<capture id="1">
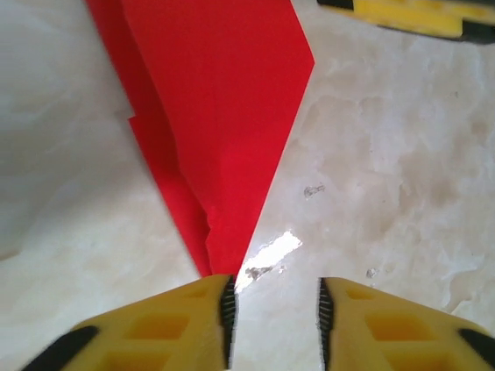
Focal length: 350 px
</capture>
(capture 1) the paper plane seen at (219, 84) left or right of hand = left
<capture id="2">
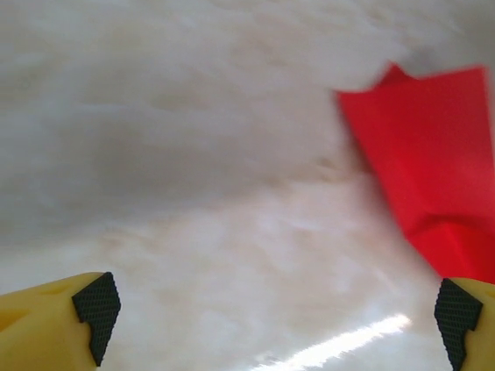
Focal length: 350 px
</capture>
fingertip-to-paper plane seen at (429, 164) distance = 6.8 inches
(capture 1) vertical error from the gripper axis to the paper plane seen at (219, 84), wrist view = up: 1.3 inches
